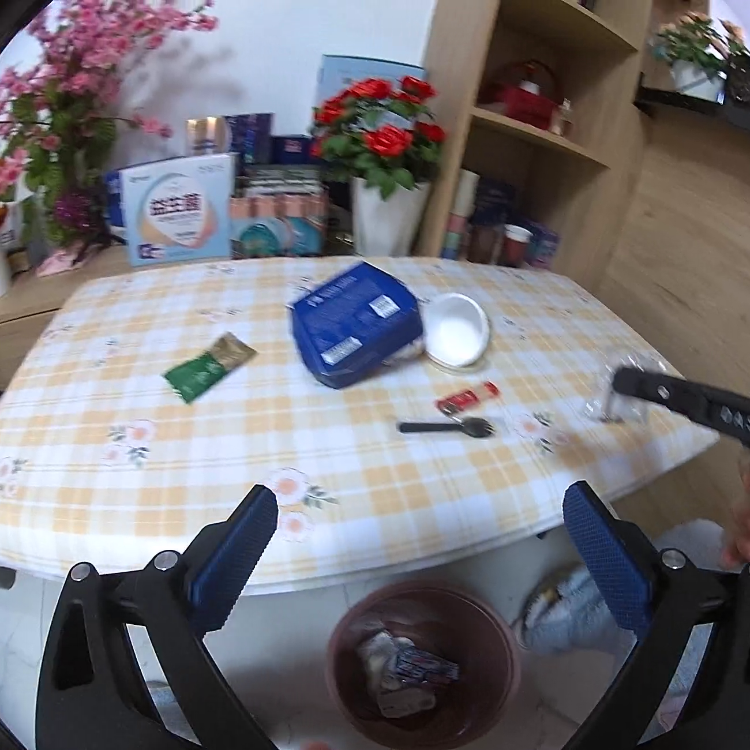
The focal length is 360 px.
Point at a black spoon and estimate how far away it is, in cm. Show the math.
Location: (449, 428)
Endpoints: (398, 428), (494, 428)
Apparent size = 494 - 398 = 96 px
Actual size ≈ 10.5 cm
Distance = focal length * actual size / apparent size = 360 * 10.5 / 96 = 39.4 cm
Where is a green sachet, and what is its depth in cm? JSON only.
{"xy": [206, 367], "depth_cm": 35.0}
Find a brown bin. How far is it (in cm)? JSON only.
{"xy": [338, 652], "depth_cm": 36.4}
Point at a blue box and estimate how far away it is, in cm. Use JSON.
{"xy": [356, 323], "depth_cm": 38.6}
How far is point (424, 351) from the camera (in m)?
0.468
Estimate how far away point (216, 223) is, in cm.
62.6
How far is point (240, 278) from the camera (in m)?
0.550
